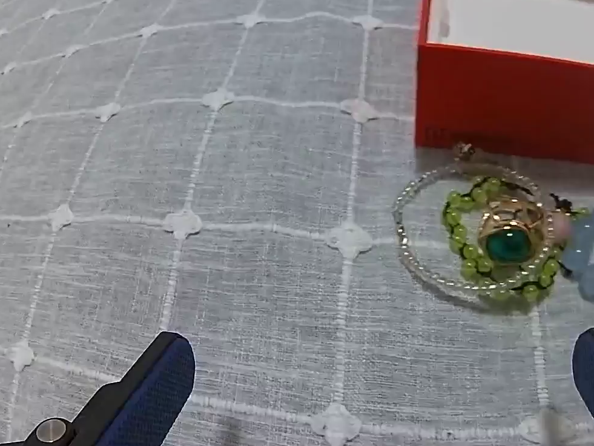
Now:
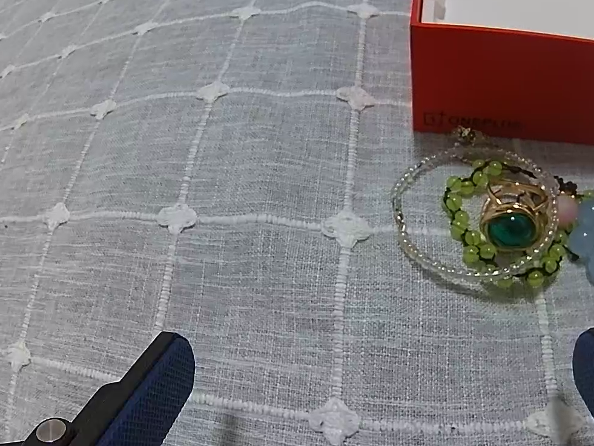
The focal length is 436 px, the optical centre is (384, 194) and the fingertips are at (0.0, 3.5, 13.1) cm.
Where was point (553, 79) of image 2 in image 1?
[550, 99]
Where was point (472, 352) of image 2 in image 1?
[468, 361]
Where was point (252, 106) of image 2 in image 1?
[257, 115]
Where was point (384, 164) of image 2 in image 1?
[386, 176]
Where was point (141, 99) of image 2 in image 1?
[146, 103]
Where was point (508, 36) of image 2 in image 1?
[510, 58]
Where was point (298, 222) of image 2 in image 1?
[302, 231]
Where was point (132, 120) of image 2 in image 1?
[137, 124]
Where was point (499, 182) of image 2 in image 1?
[497, 198]
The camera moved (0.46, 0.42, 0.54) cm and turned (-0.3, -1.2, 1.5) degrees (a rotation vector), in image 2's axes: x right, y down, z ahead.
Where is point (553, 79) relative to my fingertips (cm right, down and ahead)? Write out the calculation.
Match in image 1: (550, 99)
Lens distortion: too large to triangulate
Estimated depth ≈ 15.2 cm
Right of the camera ≈ 6.4 cm
Down from the camera ≈ -4.3 cm
From the fingertips = (right, down, depth) − fingertips = (6.4, -4.3, 15.2) − (0.0, 3.5, 13.1) = (6.4, -7.8, 2.1) cm
Is that point where the fingertips would close? no
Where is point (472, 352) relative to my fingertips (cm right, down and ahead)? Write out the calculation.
Match in image 1: (468, 361)
Lens distortion: too large to triangulate
Estimated depth ≈ 13.6 cm
Right of the camera ≈ 2.9 cm
Down from the camera ≈ 5.2 cm
From the fingertips = (right, down, depth) − fingertips = (2.9, 5.2, 13.6) − (0.0, 3.5, 13.1) = (2.9, 1.7, 0.5) cm
Is that point where the fingertips would close? no
